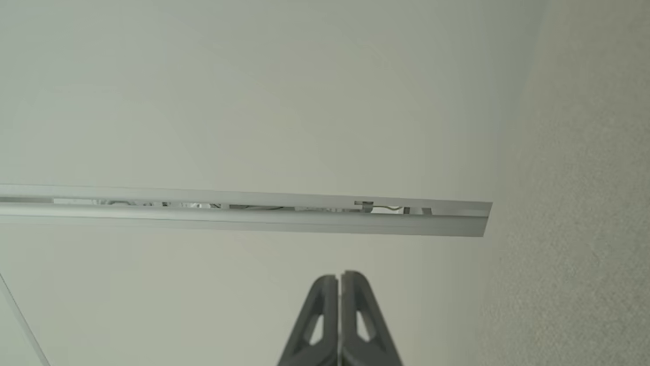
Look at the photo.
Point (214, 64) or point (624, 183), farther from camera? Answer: point (214, 64)
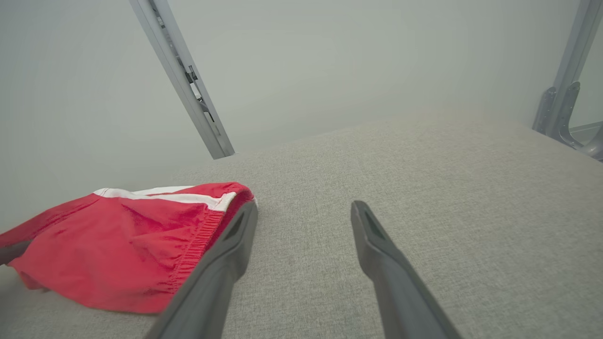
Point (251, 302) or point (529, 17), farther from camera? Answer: point (529, 17)
